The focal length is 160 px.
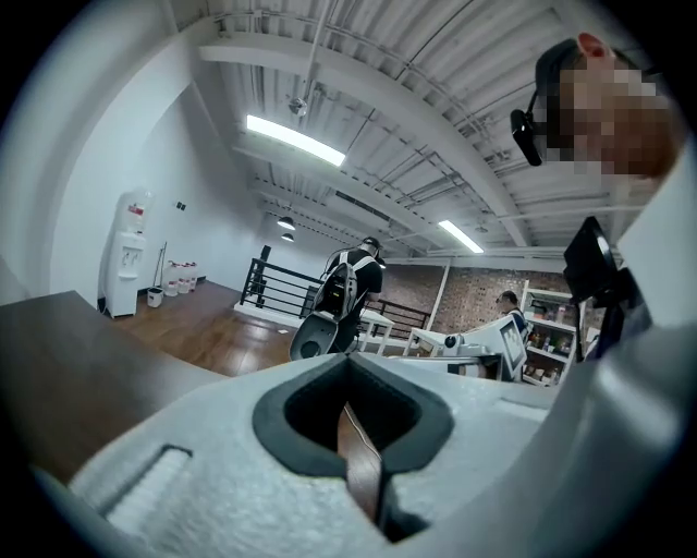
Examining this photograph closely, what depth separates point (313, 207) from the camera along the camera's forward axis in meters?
4.320

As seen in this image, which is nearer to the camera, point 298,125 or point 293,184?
point 298,125

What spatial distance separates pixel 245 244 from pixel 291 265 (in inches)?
71.69

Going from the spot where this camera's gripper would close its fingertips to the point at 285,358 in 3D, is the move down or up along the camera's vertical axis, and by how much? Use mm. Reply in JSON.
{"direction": "down", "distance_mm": 948}

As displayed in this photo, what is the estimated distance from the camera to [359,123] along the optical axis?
1.594 metres

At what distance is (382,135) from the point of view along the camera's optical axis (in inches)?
66.56

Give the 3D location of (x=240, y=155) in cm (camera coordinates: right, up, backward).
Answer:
(-226.9, 254.8, -263.0)

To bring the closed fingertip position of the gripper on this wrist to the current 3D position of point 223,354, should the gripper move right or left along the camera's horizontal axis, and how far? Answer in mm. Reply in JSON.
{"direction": "left", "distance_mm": 1277}

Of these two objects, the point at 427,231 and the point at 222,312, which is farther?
the point at 427,231

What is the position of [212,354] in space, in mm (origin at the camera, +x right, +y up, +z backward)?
(-1330, -765, -1265)

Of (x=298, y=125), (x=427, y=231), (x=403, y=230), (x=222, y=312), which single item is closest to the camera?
(x=298, y=125)

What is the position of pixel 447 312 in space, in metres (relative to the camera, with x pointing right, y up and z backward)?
(2.438, -0.880, -3.706)

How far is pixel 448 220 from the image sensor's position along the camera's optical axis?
2.140 meters

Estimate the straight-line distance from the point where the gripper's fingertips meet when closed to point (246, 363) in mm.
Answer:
1870

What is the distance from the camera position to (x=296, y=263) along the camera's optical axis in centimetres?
473.2

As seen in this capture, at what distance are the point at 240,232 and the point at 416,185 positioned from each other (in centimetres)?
478.3

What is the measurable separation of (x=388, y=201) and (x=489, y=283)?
282.7cm

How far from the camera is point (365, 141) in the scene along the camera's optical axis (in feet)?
6.145

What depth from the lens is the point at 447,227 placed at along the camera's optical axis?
2.290 m

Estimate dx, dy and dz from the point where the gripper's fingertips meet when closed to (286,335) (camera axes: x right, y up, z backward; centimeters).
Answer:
(-100.5, -89.2, -239.5)

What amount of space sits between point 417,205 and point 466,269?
2.058 m

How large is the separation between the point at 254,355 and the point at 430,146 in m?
2.876

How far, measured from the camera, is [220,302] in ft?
8.465

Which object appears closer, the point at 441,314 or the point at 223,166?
the point at 223,166

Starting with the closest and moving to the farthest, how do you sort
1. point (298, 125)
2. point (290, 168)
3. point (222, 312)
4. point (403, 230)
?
point (298, 125), point (222, 312), point (290, 168), point (403, 230)

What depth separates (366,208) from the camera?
3403 millimetres

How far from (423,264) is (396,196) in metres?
2.549
